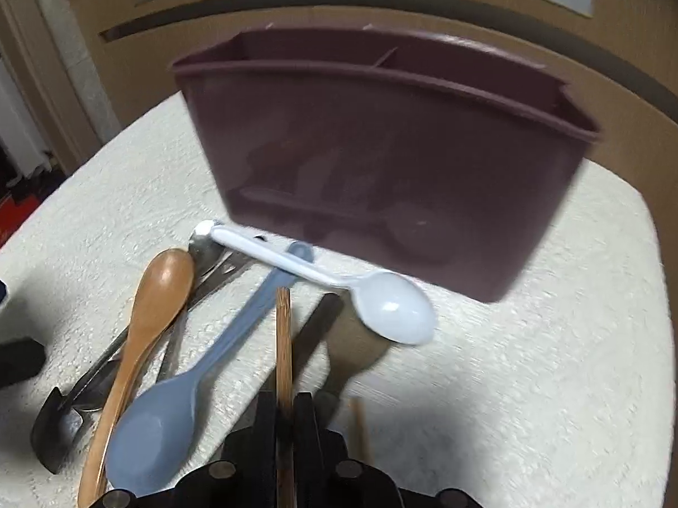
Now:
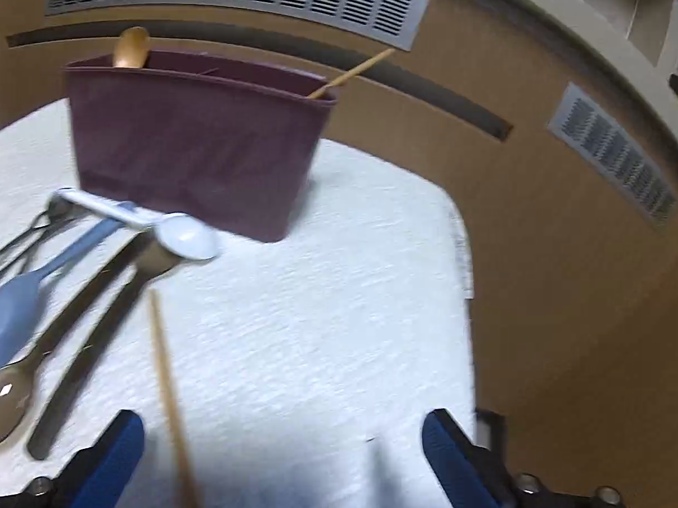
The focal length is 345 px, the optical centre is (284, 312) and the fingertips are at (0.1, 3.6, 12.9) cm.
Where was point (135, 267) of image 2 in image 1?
[329, 358]
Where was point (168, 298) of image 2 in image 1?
[376, 408]
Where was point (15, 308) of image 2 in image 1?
[169, 429]
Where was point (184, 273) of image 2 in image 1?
[393, 362]
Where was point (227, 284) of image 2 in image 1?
[451, 379]
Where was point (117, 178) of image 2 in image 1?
[279, 203]
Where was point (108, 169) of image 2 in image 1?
[265, 191]
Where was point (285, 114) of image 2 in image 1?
[526, 137]
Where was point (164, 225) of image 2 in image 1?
[363, 291]
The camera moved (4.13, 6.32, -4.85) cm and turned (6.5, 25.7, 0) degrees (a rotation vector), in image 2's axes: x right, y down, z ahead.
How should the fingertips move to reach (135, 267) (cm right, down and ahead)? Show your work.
Same point in image 1: (329, 358)
Lens distortion: small
Corrected for the turn = (329, 358) rotated by (-6.5, -25.7, 0) degrees = (169, 402)
Shift in y = 402 - 267 = 135 px
Pixels from centre = 402 - 312 = 90 px
Depth = (focal length * move down - pixels from centre * move ahead) / shift = (345 * 6.32 - 90 * (-4.85)) / 135 = (2180.4 - (-436.5)) / 135 = 2616.9 / 135 = 19.4 cm
Right of the camera ~ -9.0 cm
Down from the camera ~ -2.7 cm
Offset = (right, down, depth) - fingertips = (-9.0, -2.7, 19.4) - (0.1, 3.6, 12.9) = (-9.1, -6.3, 6.5) cm
If I closed now, would that point be between the fingertips? no
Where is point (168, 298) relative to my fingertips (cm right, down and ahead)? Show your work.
Same point in image 1: (376, 408)
Lens distortion: small
Corrected for the turn = (376, 408) rotated by (-6.5, -25.7, 0) degrees = (219, 450)
Shift in y = 450 - 298 = 152 px
Pixels from centre = 450 - 312 = 138 px
Depth = (focal length * move down - pixels from centre * move ahead) / shift = (345 * 6.32 - 138 * (-4.85)) / 152 = (2180.4 - (-669.3)) / 152 = 2849.7 / 152 = 18.7 cm
Right of the camera ~ -6.5 cm
Down from the camera ~ -0.8 cm
Offset = (right, down, depth) - fingertips = (-6.5, -0.8, 18.7) - (0.1, 3.6, 12.9) = (-6.6, -4.4, 5.8) cm
If I closed now, would that point be between the fingertips? no
